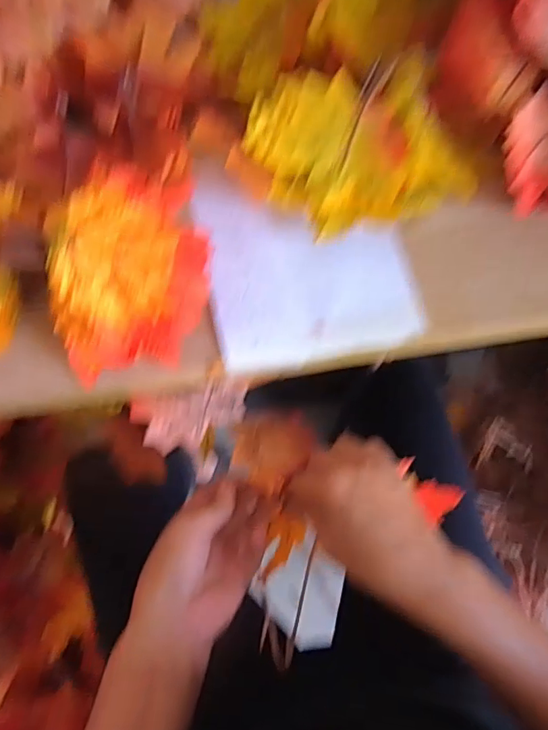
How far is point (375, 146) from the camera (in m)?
0.33
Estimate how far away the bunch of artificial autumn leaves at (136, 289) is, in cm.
31.8
